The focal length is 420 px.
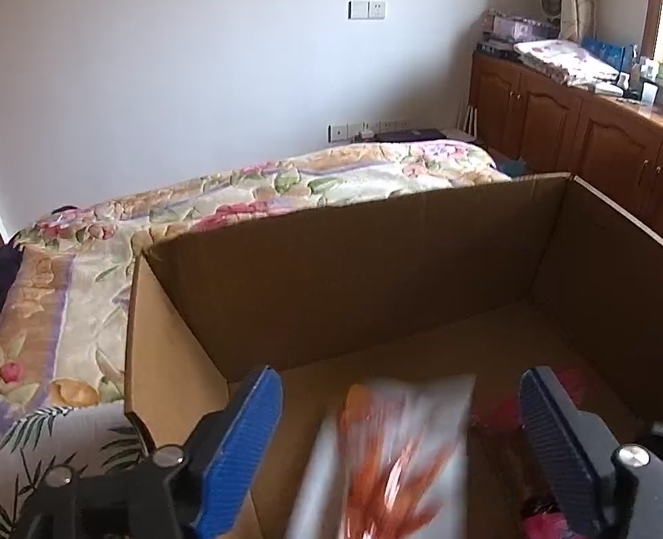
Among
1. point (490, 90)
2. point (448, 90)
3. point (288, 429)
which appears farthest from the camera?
point (448, 90)

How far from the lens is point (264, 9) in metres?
1.496

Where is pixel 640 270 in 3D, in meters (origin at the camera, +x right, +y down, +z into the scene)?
(0.204, 0.001, 0.222)

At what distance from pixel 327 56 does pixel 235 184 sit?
0.964 m

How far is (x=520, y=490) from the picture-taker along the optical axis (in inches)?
7.59

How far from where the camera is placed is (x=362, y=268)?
0.870 ft

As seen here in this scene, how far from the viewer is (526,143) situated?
1.655m

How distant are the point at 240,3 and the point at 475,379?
68.38 inches

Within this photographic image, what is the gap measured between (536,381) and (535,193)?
0.707 feet

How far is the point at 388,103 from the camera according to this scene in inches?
75.72

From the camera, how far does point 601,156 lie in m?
1.253

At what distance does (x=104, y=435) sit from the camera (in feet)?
0.828

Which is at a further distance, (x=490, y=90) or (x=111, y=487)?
(x=490, y=90)

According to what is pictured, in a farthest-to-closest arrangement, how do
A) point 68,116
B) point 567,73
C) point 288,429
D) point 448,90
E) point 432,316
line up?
1. point 448,90
2. point 68,116
3. point 567,73
4. point 432,316
5. point 288,429

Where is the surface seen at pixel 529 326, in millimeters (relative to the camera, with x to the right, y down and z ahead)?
(165, 49, 319)

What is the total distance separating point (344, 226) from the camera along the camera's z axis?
24.4 centimetres

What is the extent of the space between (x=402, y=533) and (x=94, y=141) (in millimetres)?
1944

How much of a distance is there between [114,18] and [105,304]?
4.322 ft

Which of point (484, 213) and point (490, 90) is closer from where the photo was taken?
point (484, 213)

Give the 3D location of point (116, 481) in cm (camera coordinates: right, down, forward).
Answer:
(-4.9, 4.5, 7.3)

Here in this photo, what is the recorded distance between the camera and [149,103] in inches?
62.78

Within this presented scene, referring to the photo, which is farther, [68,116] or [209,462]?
[68,116]

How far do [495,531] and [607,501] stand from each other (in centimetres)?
17.6
